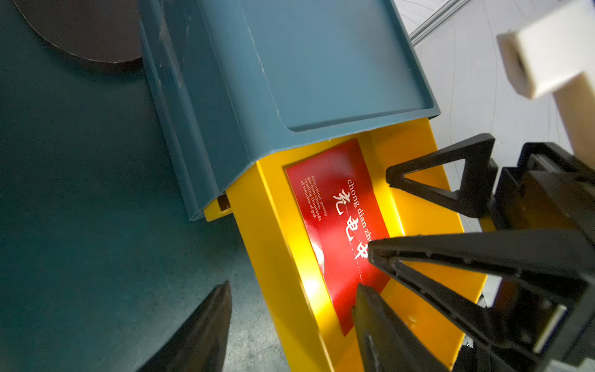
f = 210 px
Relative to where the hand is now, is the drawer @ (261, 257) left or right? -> left
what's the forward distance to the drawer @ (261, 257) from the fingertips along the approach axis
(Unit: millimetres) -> 24 millimetres
